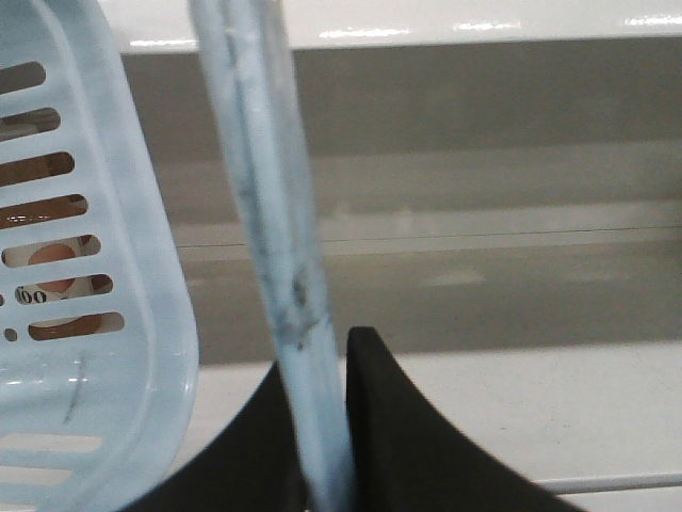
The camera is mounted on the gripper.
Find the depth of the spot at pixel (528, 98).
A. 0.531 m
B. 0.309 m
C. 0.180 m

A

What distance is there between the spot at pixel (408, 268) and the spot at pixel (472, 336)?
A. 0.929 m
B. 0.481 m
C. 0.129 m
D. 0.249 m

C

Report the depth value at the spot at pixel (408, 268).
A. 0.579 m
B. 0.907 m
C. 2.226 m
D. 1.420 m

A

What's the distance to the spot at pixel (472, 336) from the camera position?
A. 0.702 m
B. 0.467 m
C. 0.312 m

B

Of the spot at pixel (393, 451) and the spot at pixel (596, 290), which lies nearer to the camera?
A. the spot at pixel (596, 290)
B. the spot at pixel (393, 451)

B

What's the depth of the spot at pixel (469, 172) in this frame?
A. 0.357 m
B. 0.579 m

B

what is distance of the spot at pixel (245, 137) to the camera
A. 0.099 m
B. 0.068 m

B

